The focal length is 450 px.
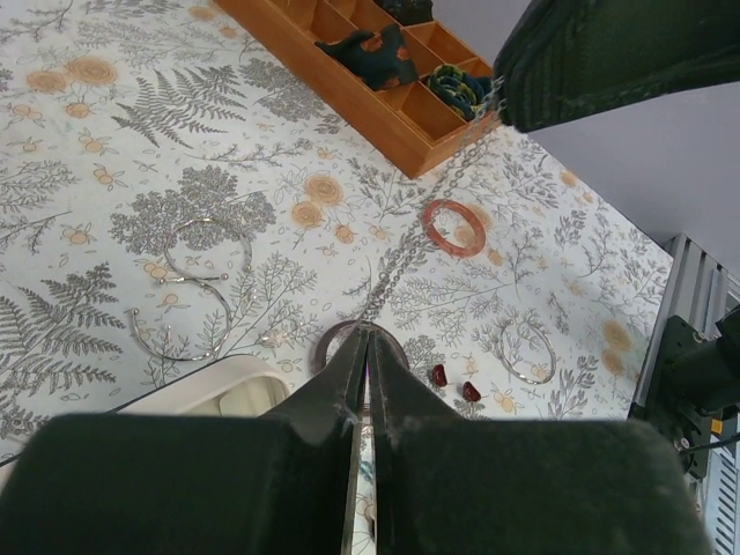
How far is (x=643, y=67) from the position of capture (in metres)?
0.08

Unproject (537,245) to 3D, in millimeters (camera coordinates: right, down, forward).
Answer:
(195, -45, 531)

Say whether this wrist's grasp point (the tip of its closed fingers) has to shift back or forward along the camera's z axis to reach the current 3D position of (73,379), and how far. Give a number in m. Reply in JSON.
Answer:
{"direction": "forward", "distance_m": 0.122}

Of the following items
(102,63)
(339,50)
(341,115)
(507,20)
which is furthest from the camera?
(507,20)

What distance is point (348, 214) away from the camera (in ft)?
1.44

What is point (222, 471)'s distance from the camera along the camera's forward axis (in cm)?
3.2

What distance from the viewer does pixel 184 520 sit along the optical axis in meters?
0.03

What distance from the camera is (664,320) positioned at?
550 mm

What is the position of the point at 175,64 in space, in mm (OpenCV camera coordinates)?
(-205, -227, 461)

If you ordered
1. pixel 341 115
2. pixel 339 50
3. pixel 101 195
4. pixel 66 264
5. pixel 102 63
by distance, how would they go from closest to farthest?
1. pixel 66 264
2. pixel 101 195
3. pixel 102 63
4. pixel 339 50
5. pixel 341 115

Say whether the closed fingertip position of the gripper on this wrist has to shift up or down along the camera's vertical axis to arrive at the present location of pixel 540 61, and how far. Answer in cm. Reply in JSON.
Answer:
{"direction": "up", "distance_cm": 5.7}

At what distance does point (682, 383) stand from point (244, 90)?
21.85 inches

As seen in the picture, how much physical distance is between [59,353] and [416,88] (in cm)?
45.5

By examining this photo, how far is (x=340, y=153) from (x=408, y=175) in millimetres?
80

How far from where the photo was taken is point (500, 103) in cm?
8.4

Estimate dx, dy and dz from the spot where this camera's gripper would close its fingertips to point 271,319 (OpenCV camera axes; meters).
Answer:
(-0.074, 0.009, 0.196)

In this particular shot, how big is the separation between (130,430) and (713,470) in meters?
0.57

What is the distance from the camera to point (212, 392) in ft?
0.60

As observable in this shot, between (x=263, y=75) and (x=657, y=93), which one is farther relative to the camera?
(x=263, y=75)

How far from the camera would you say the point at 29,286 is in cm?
29.1

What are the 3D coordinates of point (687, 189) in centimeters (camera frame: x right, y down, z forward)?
(46.9, -14.1, 66.2)

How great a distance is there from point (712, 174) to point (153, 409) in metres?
0.76

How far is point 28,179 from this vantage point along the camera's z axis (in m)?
0.33

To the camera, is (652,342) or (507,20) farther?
(507,20)

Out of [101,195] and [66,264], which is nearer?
[66,264]

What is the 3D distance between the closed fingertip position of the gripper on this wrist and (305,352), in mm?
201

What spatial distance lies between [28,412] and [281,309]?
0.17 meters
